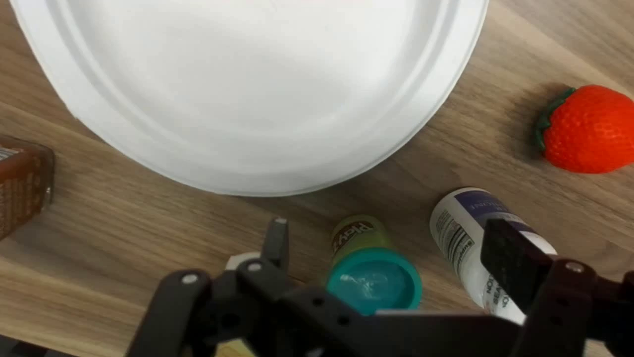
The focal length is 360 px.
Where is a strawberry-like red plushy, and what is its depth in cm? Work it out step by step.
Pixel: (589, 130)
Opposite edges: (582, 86), (582, 173)
Apparent size = 173 - 86 = 87 px
Actual size ≈ 4.5 cm
Distance from the camera = focal length * actual size / apparent size = 360 * 4.5 / 87 = 18.6 cm
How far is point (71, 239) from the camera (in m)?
0.23
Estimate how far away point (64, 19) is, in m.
0.17
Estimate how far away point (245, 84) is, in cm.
19.7
